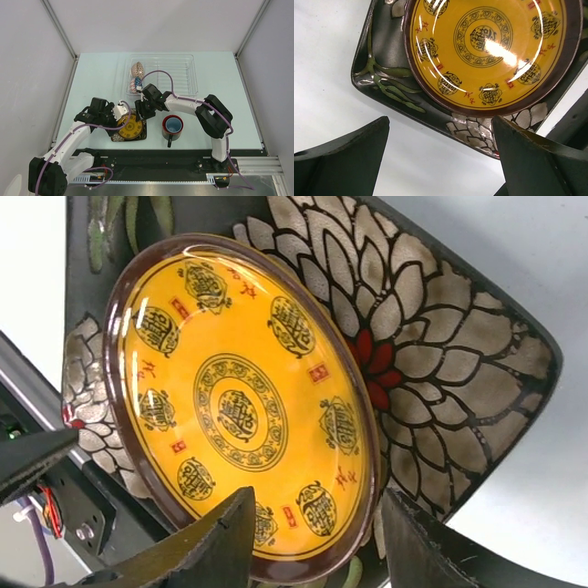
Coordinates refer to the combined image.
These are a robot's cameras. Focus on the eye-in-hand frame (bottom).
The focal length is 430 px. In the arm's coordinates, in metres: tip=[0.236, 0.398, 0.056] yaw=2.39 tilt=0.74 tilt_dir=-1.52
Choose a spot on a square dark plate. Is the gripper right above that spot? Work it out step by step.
Square dark plate: at (461, 388)
Where the gripper would land: (350, 472)
Offset right in the image ≈ 0.038 m
Offset up in the image ≈ 0.038 m
Image right, in the arm's axes = (cos(yaw), sin(yaw)) = (cos(2.39), sin(2.39)) = (-0.731, 0.683)
Image up, in the arm's axes = (-sin(yaw), cos(yaw)) = (-0.683, -0.731)
Move = offset right · image right + offset up · image up = 0.038 · (-0.731, 0.683) + 0.038 · (-0.683, -0.731) = (-0.054, -0.002) m
New position = tip + move = (0.236, 0.398) + (-0.054, -0.002) = (0.182, 0.396) m
Distance to move = √((-0.054)² + (-0.002)²) = 0.054 m
Lined up (within 0.02 m)? 0.054 ≥ 0.02, so no
